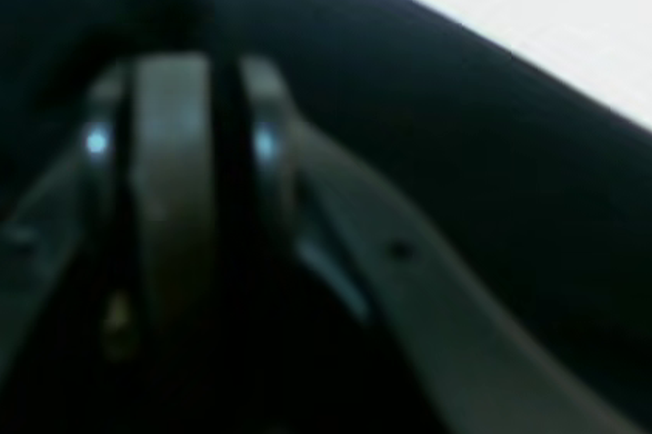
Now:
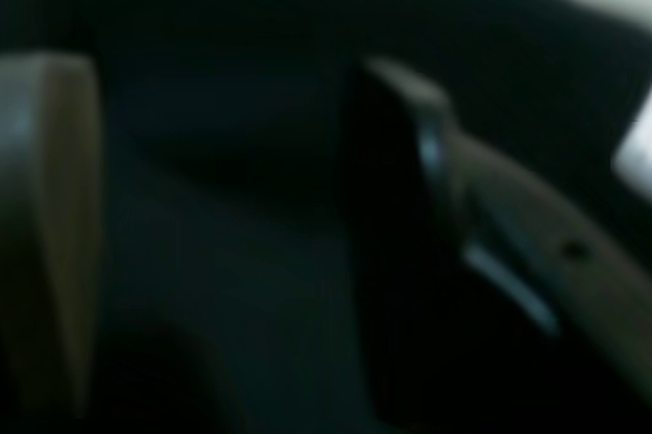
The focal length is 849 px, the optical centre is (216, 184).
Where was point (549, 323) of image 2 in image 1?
on the gripper
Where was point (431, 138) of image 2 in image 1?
on the gripper
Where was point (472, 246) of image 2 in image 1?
on the gripper
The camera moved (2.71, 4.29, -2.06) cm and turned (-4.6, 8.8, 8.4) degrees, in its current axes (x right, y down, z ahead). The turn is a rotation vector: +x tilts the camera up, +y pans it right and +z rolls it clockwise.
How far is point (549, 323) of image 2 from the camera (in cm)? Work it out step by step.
In image 1: it moves with the camera, so can't triangulate
Depth ≈ 7.3 cm
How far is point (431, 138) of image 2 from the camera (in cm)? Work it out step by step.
In image 1: it moves with the camera, so can't triangulate
Depth ≈ 9.1 cm
